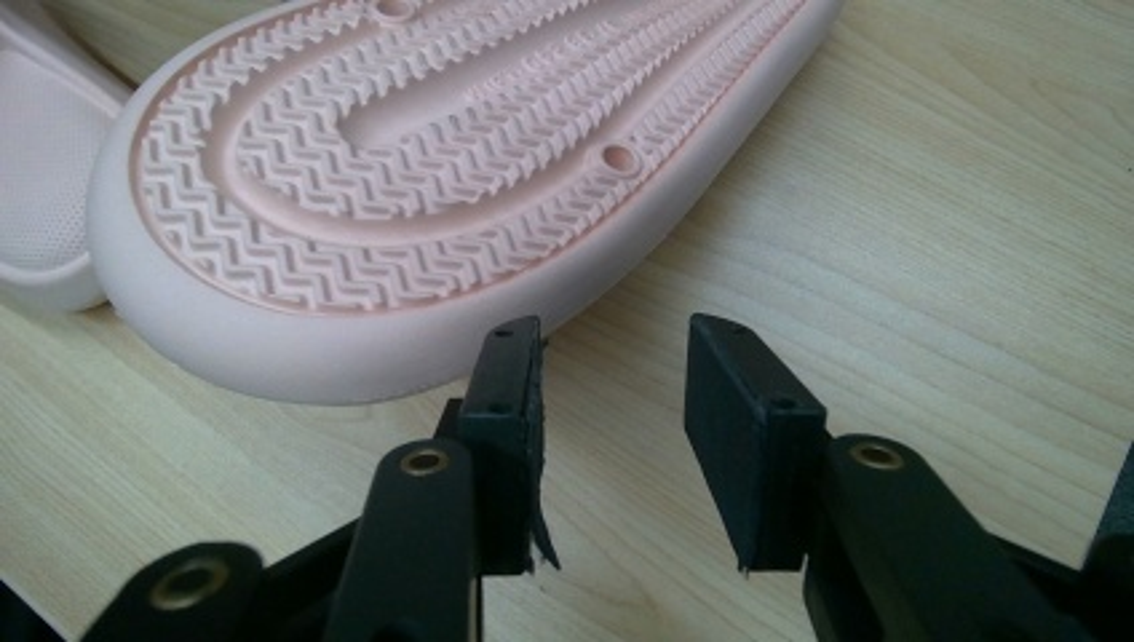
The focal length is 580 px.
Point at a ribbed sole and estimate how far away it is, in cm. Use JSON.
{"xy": [442, 148], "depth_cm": 12.6}
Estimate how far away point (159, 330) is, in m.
0.113
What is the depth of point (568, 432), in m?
0.202
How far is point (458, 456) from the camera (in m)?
0.072
